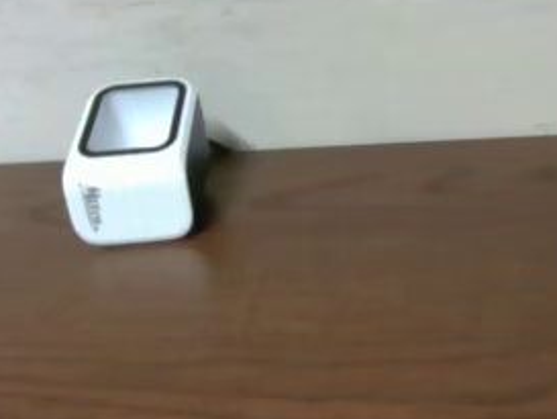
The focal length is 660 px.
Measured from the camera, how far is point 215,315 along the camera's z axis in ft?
1.370

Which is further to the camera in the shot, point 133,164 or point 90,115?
point 90,115

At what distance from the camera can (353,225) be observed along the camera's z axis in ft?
1.600

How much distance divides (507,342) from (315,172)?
0.272 metres

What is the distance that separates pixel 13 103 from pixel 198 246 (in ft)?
0.897

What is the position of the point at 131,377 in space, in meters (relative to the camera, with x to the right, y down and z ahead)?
(-0.078, 0.092, 0.380)

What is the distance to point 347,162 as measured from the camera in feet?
1.922

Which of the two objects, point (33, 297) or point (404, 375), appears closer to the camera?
point (404, 375)

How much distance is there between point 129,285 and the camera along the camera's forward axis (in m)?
0.467

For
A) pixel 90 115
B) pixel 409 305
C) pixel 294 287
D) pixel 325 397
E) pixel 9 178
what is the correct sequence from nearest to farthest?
pixel 325 397 → pixel 409 305 → pixel 294 287 → pixel 90 115 → pixel 9 178

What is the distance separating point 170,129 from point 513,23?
28.8 cm

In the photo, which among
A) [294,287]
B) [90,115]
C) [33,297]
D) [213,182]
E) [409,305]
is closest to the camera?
[409,305]

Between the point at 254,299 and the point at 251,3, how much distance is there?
27.1cm

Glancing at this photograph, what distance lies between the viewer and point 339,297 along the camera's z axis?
411 mm

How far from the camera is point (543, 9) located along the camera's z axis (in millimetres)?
521

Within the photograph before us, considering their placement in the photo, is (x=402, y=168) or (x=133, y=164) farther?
(x=402, y=168)

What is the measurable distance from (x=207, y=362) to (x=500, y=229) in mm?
218

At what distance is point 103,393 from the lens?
1.222ft

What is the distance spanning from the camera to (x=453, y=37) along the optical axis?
548mm

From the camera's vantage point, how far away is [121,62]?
24.48 inches

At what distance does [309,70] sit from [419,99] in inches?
3.91

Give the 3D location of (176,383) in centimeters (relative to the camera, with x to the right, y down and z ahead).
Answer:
(-5.3, 9.3, 36.7)

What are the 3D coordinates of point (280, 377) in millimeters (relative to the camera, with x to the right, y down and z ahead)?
(2, 89, 355)
